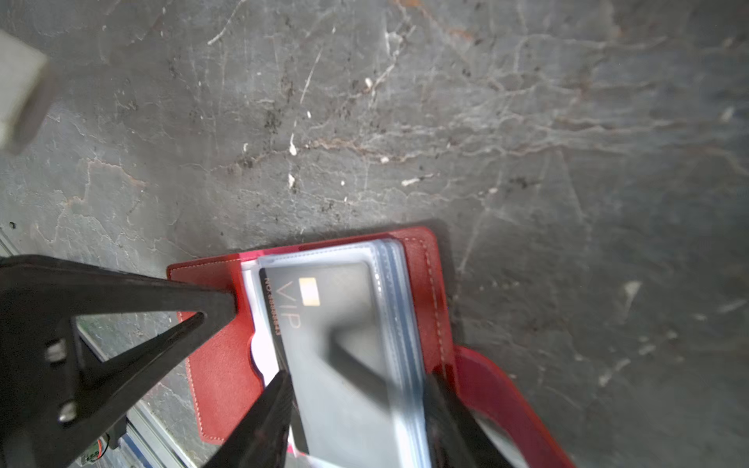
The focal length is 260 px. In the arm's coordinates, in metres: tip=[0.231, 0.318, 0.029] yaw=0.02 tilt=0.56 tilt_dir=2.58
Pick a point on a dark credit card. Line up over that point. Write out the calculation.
Dark credit card: pixel (324, 324)
Going straight down, the gripper lands at: (364, 373)
Offset right in the image ≈ -0.018 m
Offset up in the image ≈ 0.015 m
Image right, in the arm's axes = (cos(yaw), sin(yaw)) = (cos(0.02), sin(0.02)) = (1.000, 0.020)
Image up, in the arm's axes = (-sin(yaw), cos(yaw)) = (-0.020, 1.000)
Move = offset right * image right + offset up * image up = -0.018 * (1.000, 0.020) + 0.015 * (-0.020, 1.000) = (-0.018, 0.015) m
Goal = tip + move = (0.231, 0.318) + (-0.018, 0.015) = (0.213, 0.333) m
Distance to move = sqrt((-0.018)^2 + 0.015^2) = 0.023 m
Lined up already (within 0.02 m)? 0.023 >= 0.02, so no
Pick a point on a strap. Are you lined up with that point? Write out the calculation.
Strap: pixel (506, 389)
Going straight down, the gripper lands at: (364, 373)
Offset right in the image ≈ 0.047 m
Offset up in the image ≈ 0.004 m
Image right, in the arm's axes = (cos(yaw), sin(yaw)) = (cos(0.02), sin(0.02)) = (1.000, 0.020)
Image up, in the arm's axes = (-sin(yaw), cos(yaw)) = (-0.020, 1.000)
Move = offset right * image right + offset up * image up = 0.047 * (1.000, 0.020) + 0.004 * (-0.020, 1.000) = (0.047, 0.005) m
Goal = tip + move = (0.231, 0.318) + (0.047, 0.005) = (0.278, 0.323) m
Distance to move = sqrt(0.047^2 + 0.005^2) = 0.047 m
Lined up (within 0.02 m)? 0.047 >= 0.02, so no
